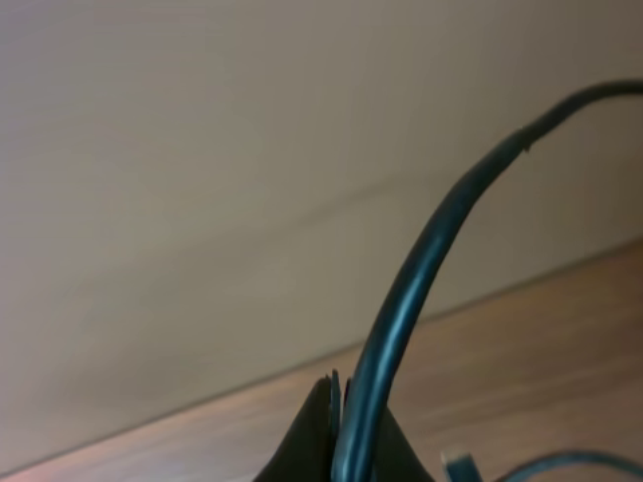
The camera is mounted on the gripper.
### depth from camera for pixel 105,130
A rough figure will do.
The camera is 295 mm from pixel 105,130.

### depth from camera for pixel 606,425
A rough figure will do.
The camera is 384 mm from pixel 606,425.

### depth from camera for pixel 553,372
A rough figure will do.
The camera is 428 mm from pixel 553,372.

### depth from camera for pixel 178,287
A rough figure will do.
The camera is 407 mm from pixel 178,287.

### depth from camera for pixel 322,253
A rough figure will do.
The camera is 410 mm from pixel 322,253.

